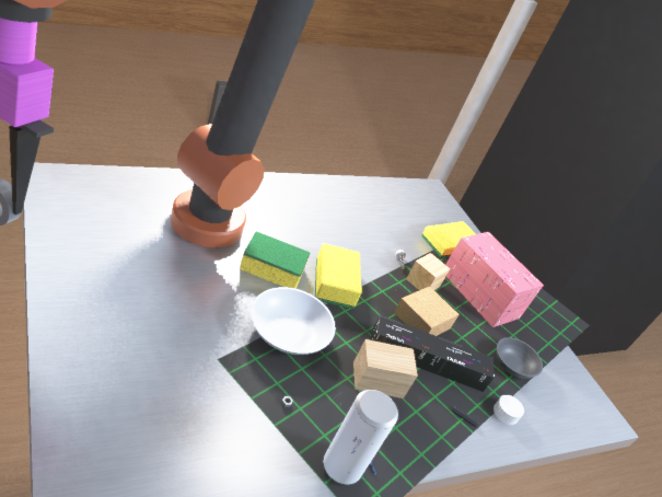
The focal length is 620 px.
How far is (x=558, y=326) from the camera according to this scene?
1181 millimetres

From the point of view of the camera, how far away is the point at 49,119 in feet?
8.291

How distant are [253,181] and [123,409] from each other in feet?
1.364

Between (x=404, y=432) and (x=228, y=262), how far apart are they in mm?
393

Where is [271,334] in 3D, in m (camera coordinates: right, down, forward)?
(-0.089, 0.130, 0.937)

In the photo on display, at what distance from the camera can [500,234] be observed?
89.28 inches

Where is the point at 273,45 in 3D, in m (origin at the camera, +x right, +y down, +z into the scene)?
(-0.082, -0.288, 0.879)

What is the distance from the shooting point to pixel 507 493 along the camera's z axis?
1844 mm

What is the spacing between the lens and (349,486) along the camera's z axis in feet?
2.594

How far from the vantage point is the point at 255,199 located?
118.9 centimetres

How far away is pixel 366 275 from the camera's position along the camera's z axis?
1120 millimetres

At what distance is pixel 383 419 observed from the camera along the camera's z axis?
715mm

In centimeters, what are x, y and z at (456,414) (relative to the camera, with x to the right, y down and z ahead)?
(18.7, 24.7, 93.8)

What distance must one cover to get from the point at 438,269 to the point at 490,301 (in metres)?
0.107

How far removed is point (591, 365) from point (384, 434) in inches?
76.50

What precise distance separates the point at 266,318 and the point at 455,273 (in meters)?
0.398

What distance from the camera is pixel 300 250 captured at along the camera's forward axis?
3.453ft

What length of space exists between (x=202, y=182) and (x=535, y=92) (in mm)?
1498
